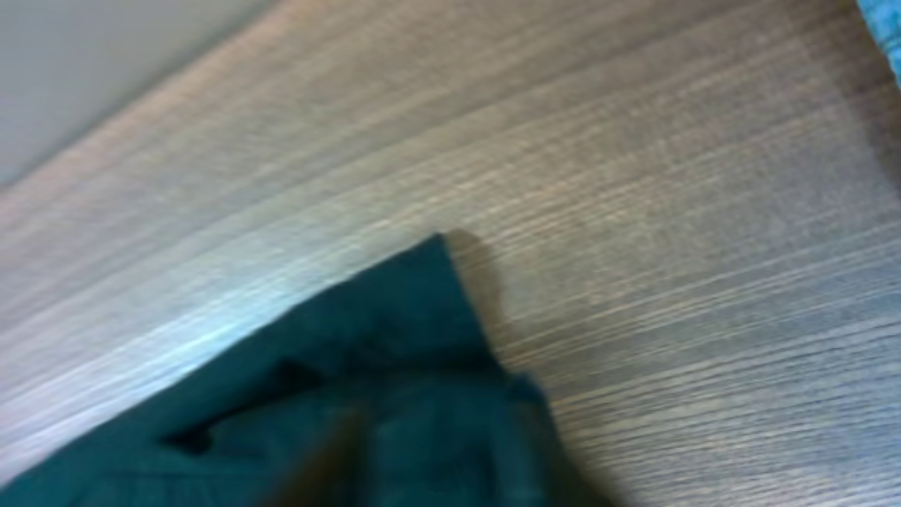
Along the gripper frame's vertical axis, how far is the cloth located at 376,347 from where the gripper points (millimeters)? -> The gripper should go 49 mm down.
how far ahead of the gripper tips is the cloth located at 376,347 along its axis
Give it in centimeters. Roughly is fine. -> 9 cm forward.
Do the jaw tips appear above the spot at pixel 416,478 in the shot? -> Yes.
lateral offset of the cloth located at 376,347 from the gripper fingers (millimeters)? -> Around 31 mm left.
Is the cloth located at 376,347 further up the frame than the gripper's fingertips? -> Yes.
